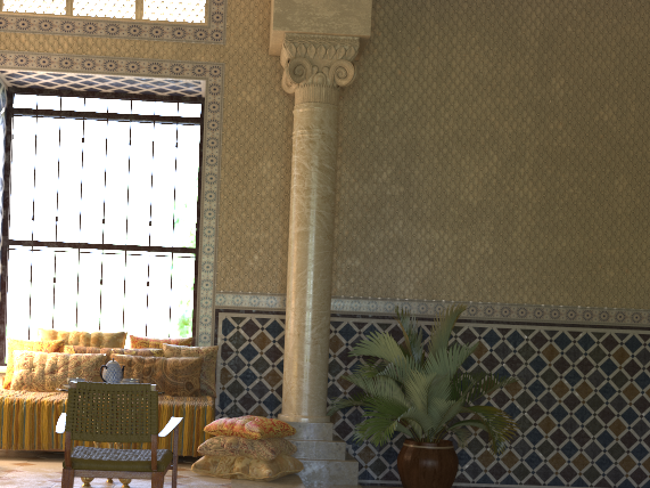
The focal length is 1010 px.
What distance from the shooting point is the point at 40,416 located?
11.8m

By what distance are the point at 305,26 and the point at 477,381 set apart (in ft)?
15.9

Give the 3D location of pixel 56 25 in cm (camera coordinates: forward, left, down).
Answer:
(1360, 355, -286)

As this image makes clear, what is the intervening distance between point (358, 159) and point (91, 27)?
12.9ft

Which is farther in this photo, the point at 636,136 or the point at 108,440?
the point at 636,136

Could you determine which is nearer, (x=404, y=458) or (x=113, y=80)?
(x=404, y=458)

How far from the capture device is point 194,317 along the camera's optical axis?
47.1ft

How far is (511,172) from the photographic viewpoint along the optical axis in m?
14.0

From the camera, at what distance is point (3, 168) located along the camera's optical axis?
1424 cm

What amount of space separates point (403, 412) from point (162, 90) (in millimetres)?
5830

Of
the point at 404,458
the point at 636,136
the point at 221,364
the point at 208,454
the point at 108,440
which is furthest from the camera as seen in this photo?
the point at 636,136

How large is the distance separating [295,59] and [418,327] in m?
3.87

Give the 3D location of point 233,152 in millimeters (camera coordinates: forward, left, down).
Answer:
(13689, 1224, -1214)

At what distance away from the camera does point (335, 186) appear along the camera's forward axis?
513 inches

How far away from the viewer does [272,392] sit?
1344cm

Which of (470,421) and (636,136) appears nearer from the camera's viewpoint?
(470,421)

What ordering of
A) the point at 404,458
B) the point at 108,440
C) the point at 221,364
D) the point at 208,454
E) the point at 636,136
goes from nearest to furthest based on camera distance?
the point at 108,440 → the point at 208,454 → the point at 404,458 → the point at 221,364 → the point at 636,136

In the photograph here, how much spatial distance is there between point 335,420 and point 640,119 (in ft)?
19.2

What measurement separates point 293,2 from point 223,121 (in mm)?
1857

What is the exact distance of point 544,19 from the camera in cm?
1426

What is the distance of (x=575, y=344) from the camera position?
13.9m

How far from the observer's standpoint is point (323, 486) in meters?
11.9

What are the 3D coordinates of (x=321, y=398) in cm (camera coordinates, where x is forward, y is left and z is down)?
(1265, 4, 195)
